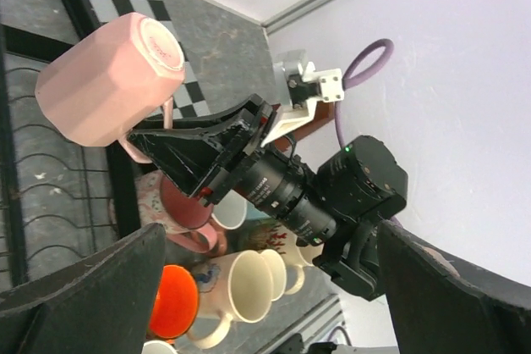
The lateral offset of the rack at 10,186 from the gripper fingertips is 0.136 m to the left.
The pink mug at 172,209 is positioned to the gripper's left.
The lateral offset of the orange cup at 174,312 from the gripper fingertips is 0.126 m to the left.
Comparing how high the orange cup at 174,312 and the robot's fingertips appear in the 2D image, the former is lower.
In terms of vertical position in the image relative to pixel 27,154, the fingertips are further down.
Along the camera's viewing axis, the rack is 0.190 m out.
